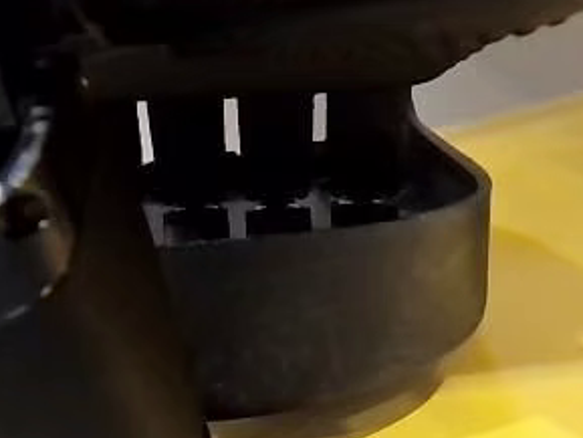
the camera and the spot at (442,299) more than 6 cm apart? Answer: Yes
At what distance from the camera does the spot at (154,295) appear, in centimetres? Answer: 7 cm
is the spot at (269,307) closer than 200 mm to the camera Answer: Yes
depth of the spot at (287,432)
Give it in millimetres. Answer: 131 mm
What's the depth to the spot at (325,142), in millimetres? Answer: 124 mm
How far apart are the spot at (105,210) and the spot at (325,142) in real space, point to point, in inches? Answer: 3 in
